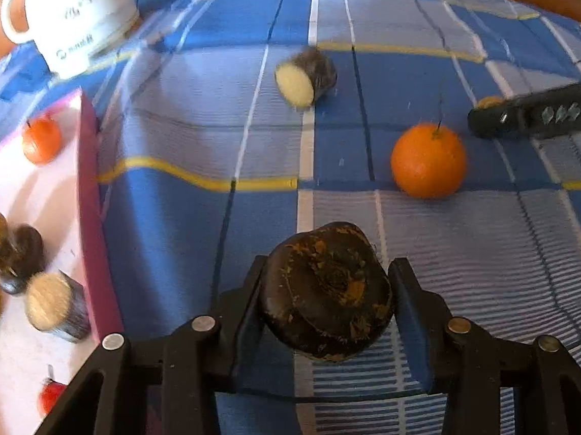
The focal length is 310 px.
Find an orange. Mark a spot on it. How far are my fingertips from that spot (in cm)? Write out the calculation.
Where the fingertips would meet: at (329, 263), depth ≈ 13.1 cm
Orange: at (428, 161), depth ≈ 14.8 cm
Forward = object depth - fingertip depth = 14.8 - 13.1 = 1.7 cm
Right of the fingertips ≈ 4.8 cm
Down from the fingertips ≈ -4.5 cm
Distance = √(forward² + right² + down²) = √(1.7² + 4.8² + (-4.5)²) = 6.8 cm
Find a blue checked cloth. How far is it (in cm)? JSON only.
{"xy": [485, 260], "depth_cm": 14.4}
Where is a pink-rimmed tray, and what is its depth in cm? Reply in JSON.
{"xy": [91, 184], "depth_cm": 15.2}
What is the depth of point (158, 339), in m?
0.068
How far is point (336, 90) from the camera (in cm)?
22.7
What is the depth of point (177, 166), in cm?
16.1
